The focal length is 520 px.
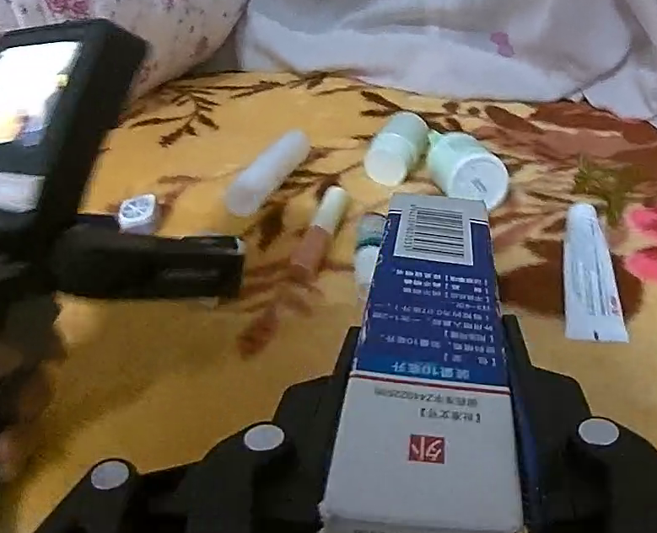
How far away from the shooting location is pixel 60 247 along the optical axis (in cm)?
15.8

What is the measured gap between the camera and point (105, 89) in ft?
0.552

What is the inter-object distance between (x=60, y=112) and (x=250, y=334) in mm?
153

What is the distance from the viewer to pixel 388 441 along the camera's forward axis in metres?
0.083

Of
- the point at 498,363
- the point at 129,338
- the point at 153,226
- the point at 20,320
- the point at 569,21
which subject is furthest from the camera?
the point at 569,21

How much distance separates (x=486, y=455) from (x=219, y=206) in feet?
1.149

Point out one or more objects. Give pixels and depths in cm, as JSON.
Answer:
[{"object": "blue-and-white carton", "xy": [429, 387], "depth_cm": 9.3}, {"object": "white tube", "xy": [589, 274], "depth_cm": 29.2}]

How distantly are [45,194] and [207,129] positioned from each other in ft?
1.431

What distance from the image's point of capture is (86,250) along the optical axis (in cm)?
16.2

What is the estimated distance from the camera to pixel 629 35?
0.476 metres

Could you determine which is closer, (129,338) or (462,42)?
(129,338)

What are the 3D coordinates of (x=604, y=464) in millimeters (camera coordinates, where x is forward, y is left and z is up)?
(66, -40, -31)

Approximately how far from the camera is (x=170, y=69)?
636mm

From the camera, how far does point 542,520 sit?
0.212ft

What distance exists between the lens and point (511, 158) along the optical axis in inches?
17.76

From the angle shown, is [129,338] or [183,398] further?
[129,338]

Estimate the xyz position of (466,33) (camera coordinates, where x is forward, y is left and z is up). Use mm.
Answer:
(576, -163, 287)

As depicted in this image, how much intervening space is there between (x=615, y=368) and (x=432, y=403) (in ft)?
0.661
